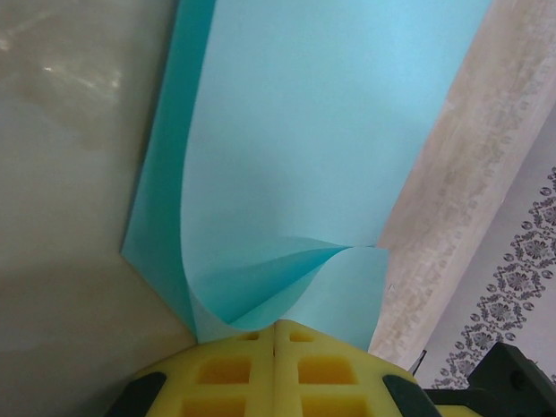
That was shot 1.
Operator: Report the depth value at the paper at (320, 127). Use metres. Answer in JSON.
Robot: {"answer_m": 0.075}
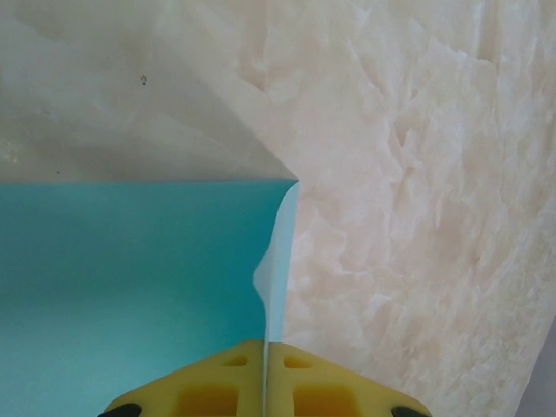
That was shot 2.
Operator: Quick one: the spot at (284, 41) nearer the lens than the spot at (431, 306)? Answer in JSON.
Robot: {"answer": true}
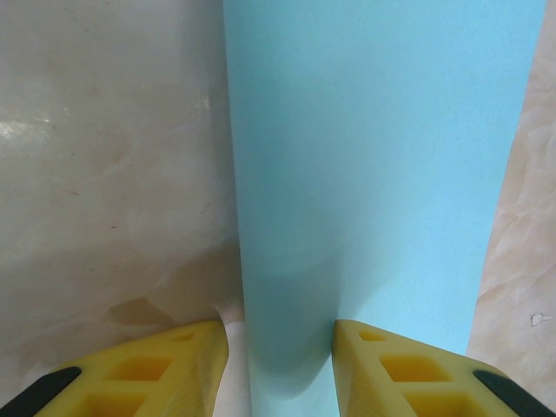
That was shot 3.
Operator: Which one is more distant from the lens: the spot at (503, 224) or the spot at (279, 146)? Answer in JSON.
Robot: {"answer": "spot at (503, 224)"}
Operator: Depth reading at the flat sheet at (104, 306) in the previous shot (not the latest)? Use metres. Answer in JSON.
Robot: {"answer_m": 0.102}
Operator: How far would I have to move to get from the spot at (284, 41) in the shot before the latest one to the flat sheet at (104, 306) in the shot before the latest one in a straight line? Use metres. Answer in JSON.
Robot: {"answer_m": 0.091}
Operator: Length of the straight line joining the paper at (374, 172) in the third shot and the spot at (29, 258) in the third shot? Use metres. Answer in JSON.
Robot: {"answer_m": 0.082}
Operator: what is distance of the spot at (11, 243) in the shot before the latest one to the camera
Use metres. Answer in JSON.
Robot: {"answer_m": 0.084}
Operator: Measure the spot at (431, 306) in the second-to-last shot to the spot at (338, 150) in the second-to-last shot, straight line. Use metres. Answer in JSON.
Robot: {"answer_m": 0.147}
